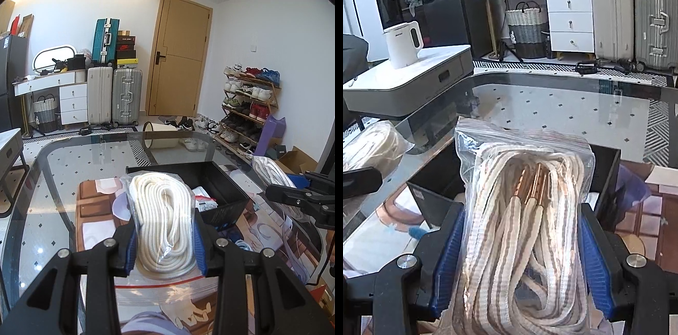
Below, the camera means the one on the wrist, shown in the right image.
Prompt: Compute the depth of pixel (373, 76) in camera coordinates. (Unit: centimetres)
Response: 123.0 centimetres

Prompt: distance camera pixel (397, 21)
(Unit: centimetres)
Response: 244.7 centimetres

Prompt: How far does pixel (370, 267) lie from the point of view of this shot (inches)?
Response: 10.0 inches

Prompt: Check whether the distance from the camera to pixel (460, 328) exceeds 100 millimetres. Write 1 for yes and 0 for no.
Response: 0

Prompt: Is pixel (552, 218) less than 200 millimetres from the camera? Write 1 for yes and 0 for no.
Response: 1

